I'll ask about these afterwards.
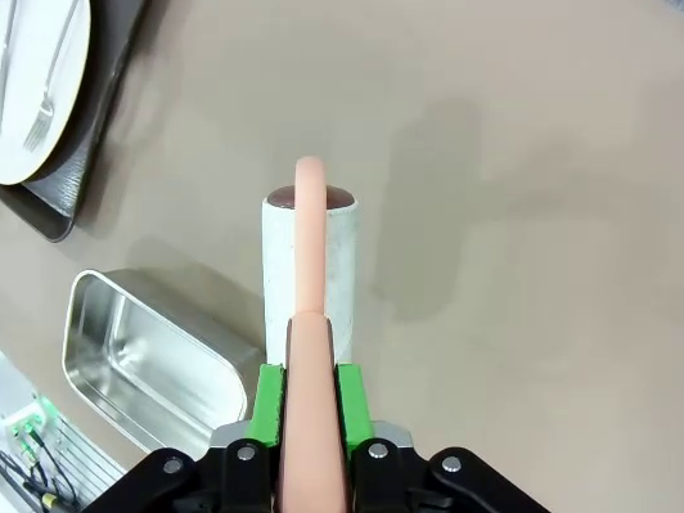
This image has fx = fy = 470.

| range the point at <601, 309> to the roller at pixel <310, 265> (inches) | 8.3 |
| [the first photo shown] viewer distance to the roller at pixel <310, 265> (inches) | 6.6 |
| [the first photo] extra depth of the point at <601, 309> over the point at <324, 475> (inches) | 6.8 |
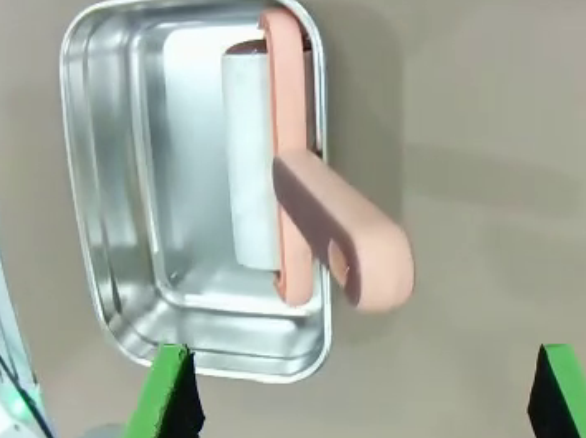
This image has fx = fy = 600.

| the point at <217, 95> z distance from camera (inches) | 12.2 |
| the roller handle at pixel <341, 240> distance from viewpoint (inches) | 6.5 |
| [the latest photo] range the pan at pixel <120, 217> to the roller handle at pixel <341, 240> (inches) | 7.5 |
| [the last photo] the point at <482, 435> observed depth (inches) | 13.2 |
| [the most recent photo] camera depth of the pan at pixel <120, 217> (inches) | 12.6 |
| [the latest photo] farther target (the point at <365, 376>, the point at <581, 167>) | point at <365, 376> |
